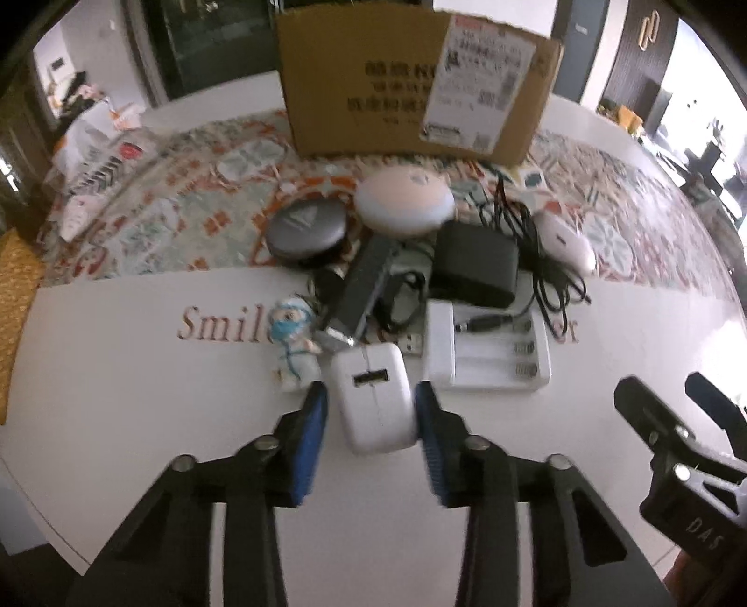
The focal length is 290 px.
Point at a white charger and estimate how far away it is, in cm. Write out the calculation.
Location: (369, 376)
Endpoints: (340, 407), (410, 391)
Size in the image = √((410 - 340)² + (407 - 391)²) = 72 px
True size ≈ 2.8 cm
Depth = focal length × true size / size in the image = 290 × 2.8 / 72 = 11.3 cm
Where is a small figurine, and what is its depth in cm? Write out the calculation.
Location: (292, 317)
Endpoints: (285, 299), (304, 388)
Size in the image = √((304 - 285)² + (388 - 299)²) = 91 px
True size ≈ 4.8 cm
Depth = focal length × true size / size in the image = 290 × 4.8 / 91 = 15.3 cm
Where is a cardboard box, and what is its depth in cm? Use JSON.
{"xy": [359, 70], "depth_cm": 16.4}
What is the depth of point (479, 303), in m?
0.163
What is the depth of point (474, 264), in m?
0.156
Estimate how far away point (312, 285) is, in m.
0.179
